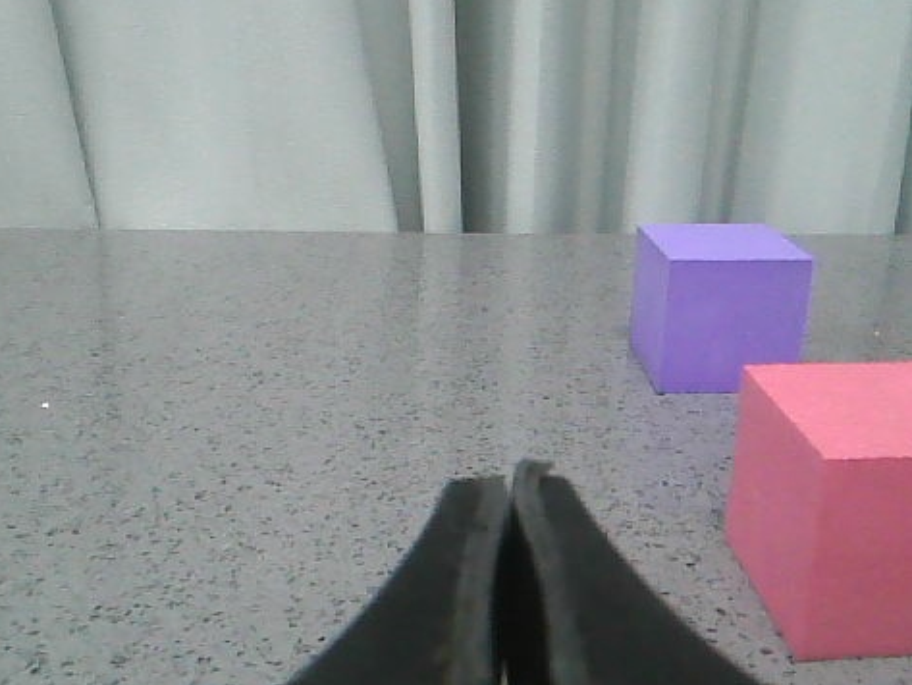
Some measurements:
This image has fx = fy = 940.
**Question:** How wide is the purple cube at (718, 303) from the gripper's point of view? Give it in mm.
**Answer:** 78 millimeters wide.

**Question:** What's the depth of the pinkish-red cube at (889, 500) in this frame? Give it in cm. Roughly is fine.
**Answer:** Roughly 23 centimeters from the viewpoint.

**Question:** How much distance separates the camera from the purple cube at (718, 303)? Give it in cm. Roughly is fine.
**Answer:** Its depth is about 39 centimeters.

